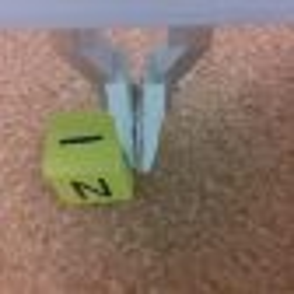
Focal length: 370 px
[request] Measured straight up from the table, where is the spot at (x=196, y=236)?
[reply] Approx. 0.000 m.
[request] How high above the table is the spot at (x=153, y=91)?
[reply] Approx. 0.016 m.
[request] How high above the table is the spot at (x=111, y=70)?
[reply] Approx. 0.028 m.
